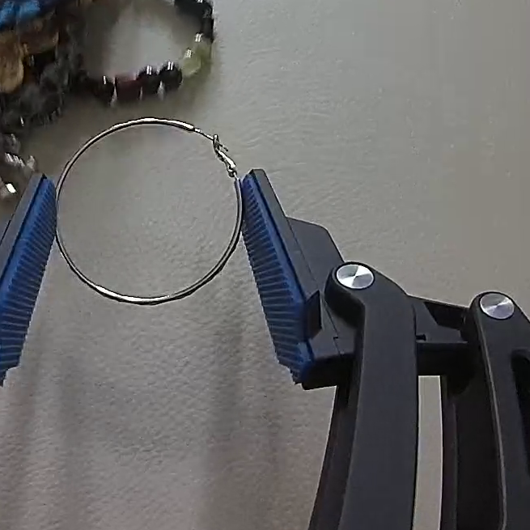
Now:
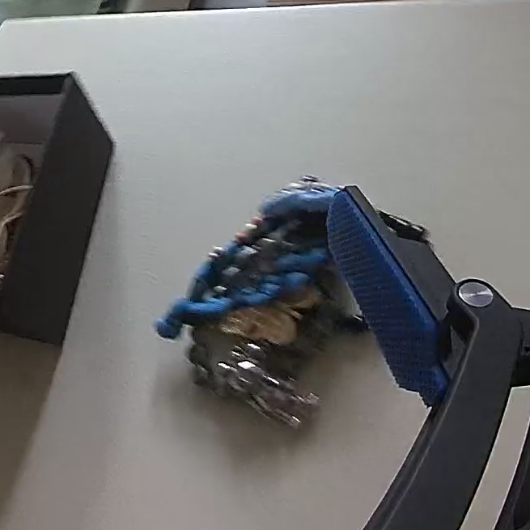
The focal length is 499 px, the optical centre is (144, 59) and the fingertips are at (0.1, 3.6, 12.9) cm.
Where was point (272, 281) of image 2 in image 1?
[5, 10]
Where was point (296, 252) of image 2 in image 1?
out of view
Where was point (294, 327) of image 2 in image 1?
[23, 73]
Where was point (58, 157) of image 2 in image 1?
out of view
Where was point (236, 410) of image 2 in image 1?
out of view
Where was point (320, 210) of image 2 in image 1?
out of view
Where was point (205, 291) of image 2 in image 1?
out of view
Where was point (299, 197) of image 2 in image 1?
out of view
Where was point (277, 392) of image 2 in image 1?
out of view
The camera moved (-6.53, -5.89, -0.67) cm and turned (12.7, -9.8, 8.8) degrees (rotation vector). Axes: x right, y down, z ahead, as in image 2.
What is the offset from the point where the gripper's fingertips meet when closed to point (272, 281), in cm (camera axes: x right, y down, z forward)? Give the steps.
In image 1: (5, 10)
Lens distortion: too large to triangulate
Depth by eye ≈ 17.2 cm
Right of the camera ≈ 4.9 cm
Down from the camera ≈ 8.5 cm
From the fingertips = (right, down, depth) - fingertips = (4.9, 8.5, 17.2) - (0.1, 3.6, 12.9) = (4.8, 4.9, 4.3) cm
Would the fingertips close on that exact spot? no
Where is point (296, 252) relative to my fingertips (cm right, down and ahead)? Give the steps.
In image 1: out of view, so can't triangulate
Depth by eye ≈ 17.5 cm
Right of the camera ≈ 5.8 cm
Down from the camera ≈ 7.4 cm
From the fingertips = (right, down, depth) - fingertips = (5.8, 7.4, 17.5) - (0.1, 3.6, 12.9) = (5.7, 3.8, 4.6) cm
Would the fingertips close on that exact spot? no
